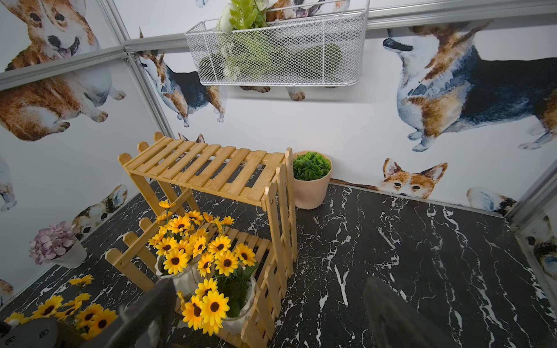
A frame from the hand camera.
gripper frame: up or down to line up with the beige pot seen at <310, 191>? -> down
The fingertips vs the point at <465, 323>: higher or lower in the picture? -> higher
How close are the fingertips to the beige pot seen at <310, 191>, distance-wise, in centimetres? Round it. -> 44
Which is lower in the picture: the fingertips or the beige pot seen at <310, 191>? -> the fingertips
